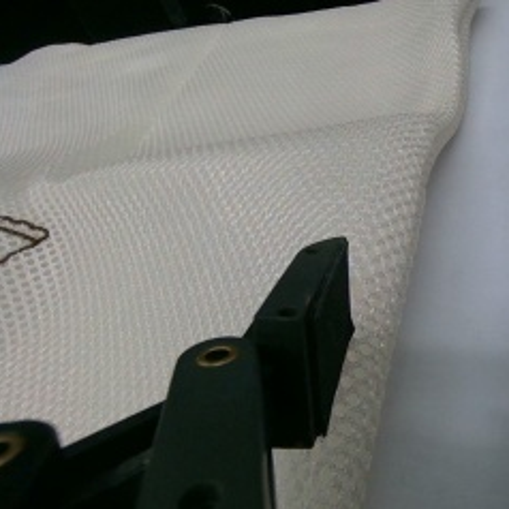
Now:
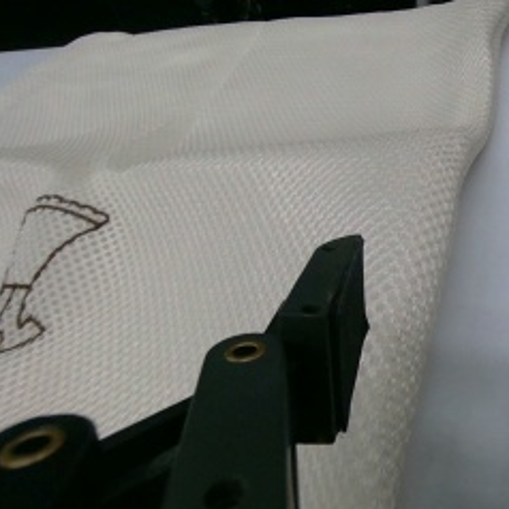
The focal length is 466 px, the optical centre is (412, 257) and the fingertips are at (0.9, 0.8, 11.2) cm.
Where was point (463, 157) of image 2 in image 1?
[428, 143]
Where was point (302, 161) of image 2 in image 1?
[252, 157]
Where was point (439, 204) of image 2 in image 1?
[401, 193]
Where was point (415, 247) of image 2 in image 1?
[373, 241]
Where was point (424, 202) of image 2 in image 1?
[383, 191]
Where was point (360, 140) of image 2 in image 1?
[317, 132]
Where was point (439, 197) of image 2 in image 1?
[400, 186]
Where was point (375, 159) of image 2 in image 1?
[329, 149]
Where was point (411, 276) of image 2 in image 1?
[368, 275]
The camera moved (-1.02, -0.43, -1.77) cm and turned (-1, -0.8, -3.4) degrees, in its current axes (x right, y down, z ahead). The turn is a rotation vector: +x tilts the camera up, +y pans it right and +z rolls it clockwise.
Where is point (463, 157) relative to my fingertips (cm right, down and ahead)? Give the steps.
Match in image 1: (428, 143)
Lens distortion: small
Without the rotation = (428, 143) rotated by (1, 0.8, 3.4) degrees = (442, 136)
Parallax in x = 442 − 463 = -21 px
Pixels from centre = 442 − 412 = 30 px
Depth = (focal length × move right − pixels from centre × move ahead) / parallax = (466 × (-1.02) − 30 × (-1.77)) / (-21) = (-475.32 − (-53.1)) / (-21) = -422.22 / (-21) = 20.1 cm
Right of the camera = (x − centre x) × depth / focal length = (463 − 412) × 20.1 / 466 = 2.2 cm
Down from the camera = (y − centre y) × depth / focal length = (157 − 257) × 20.1 / 466 = -4.3 cm
From the fingertips = (right, down, depth) − fingertips = (2.2, -4.3, 20.1) − (0.9, 0.8, 11.2) = (1.3, -5.1, 8.9) cm
Would the fingertips close on that exact spot? no
